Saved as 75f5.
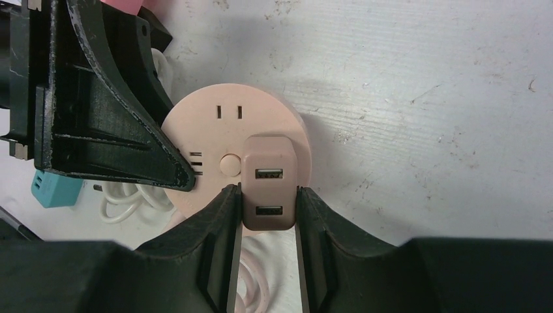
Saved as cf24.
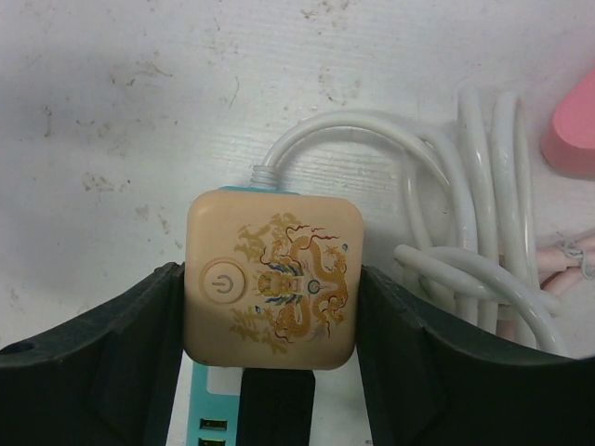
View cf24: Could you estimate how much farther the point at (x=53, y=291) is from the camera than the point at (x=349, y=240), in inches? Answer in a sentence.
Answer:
My estimate is 4.5 in.
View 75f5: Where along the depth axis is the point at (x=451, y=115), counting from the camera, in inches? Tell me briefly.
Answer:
7.5 in, roughly.
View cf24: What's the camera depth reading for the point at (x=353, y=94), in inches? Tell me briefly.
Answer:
Roughly 8.4 in from the viewpoint.
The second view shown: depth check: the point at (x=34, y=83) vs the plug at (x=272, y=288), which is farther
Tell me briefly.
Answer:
The point at (x=34, y=83), I'd say.
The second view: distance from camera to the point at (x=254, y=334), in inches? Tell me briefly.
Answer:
Estimated at 4.8 in.
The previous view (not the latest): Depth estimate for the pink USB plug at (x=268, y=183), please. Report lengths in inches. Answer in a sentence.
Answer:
It's roughly 5.3 in from the lens.
